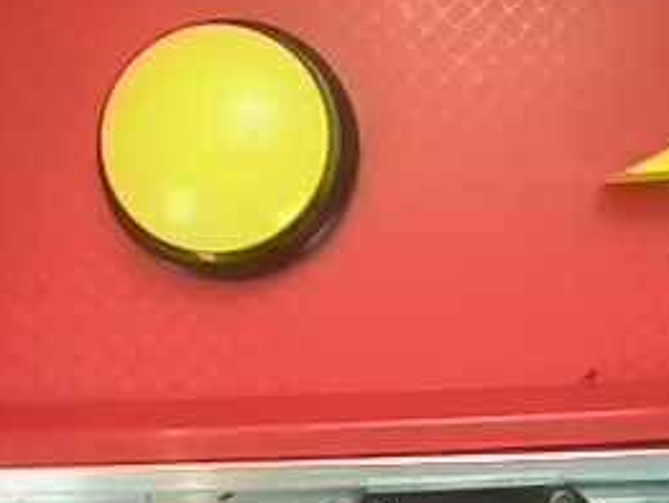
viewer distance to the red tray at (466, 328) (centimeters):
28.8
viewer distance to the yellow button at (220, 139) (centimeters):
26.3
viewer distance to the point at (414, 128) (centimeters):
29.3
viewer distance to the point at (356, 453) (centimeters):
27.6
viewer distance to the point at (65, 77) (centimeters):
30.3
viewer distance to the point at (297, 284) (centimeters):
29.3
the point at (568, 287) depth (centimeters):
28.6
